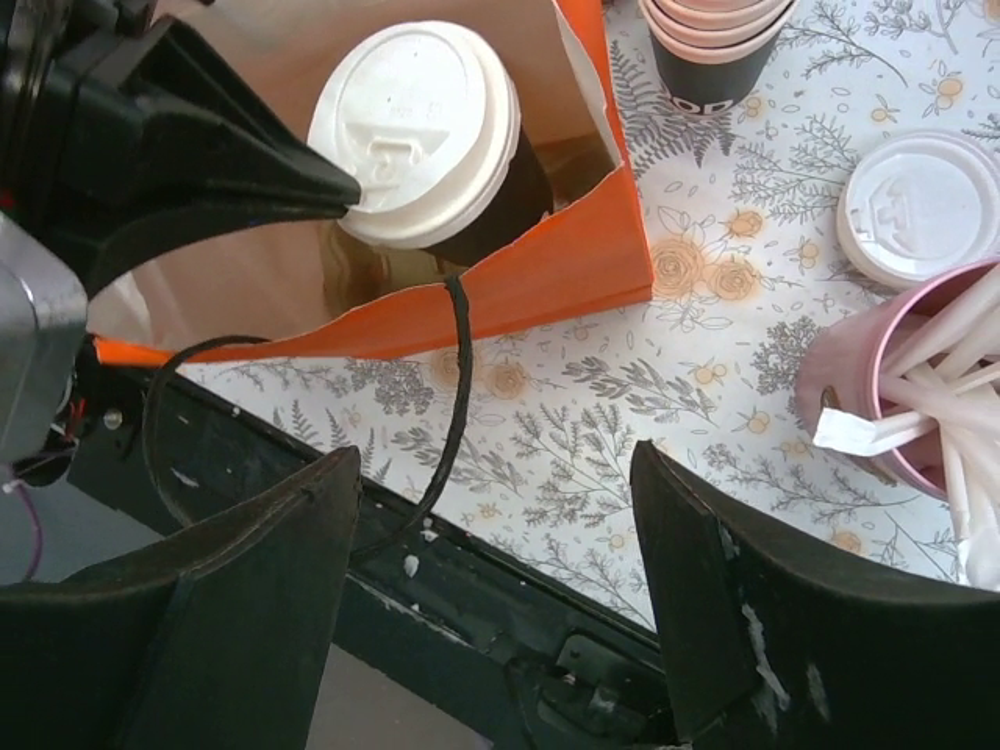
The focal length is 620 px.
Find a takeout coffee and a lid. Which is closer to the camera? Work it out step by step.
Takeout coffee: at (417, 110), depth ≈ 23.4 cm
Lid: at (917, 211), depth ≈ 36.9 cm
Compare the depths: 23.4 < 36.9
Answer: takeout coffee
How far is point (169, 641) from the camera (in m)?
0.064
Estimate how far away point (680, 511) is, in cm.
10.9
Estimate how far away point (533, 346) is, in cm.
45.0
